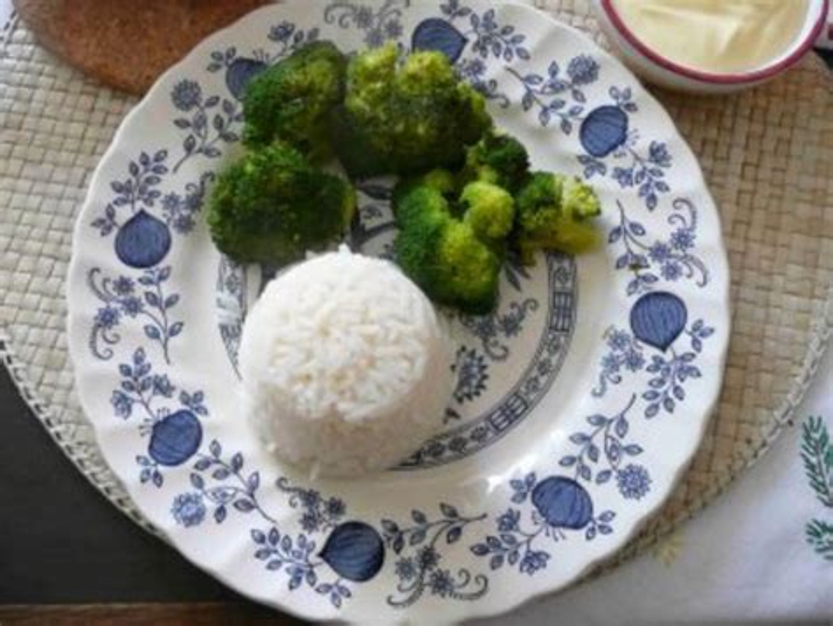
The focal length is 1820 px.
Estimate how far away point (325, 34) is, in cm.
77.1
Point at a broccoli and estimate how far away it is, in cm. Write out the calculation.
Pixel: (405, 115)
Edges: (333, 122), (484, 108)
Size in pixels = √((484 − 333)² + (122 − 108)²) = 152 px
Real size ≈ 6.2 cm
Distance from the camera = focal length × real size / size in pixels = 1820 × 6.2 / 152 = 74.2 cm
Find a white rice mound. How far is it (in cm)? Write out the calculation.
Pixel: (345, 366)
Edges: (333, 252), (355, 475)
Size in pixels = √((355 − 333)² + (475 − 252)²) = 224 px
Real size ≈ 8.6 cm
Distance from the camera = focal length × real size / size in pixels = 1820 × 8.6 / 224 = 69.9 cm
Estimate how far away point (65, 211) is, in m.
0.767
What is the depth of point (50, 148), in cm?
78.0
